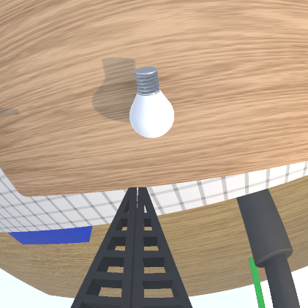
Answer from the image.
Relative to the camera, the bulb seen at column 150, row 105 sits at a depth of 150 millimetres.
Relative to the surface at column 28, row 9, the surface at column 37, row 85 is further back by 43 millimetres.
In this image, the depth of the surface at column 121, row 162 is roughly 225 millimetres.
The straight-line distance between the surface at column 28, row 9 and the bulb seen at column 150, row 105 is 129 millimetres.
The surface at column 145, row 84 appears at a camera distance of 145 millimetres.
